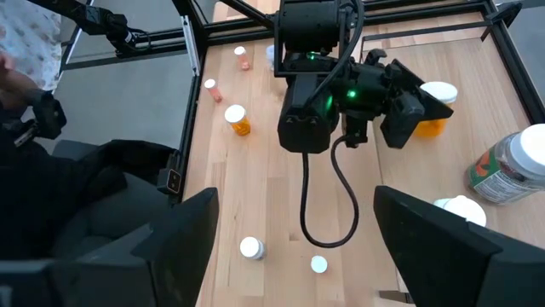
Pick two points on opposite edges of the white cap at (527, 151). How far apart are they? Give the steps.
Physical span ~ 4.3 cm
Edge pixels: (527, 128), (527, 170)
Span in the image = 170 - 128 = 42 px
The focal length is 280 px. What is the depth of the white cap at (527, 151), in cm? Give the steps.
Depth = focal length * physical span / span in the image = 280 * 4.3 / 42 = 28.7 cm
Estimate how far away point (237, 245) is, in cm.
53.9
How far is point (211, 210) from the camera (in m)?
0.10
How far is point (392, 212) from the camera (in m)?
0.09
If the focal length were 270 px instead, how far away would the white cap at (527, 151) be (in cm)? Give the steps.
Depth = focal length * physical span / span in the image = 270 * 4.3 / 42 = 27.6 cm
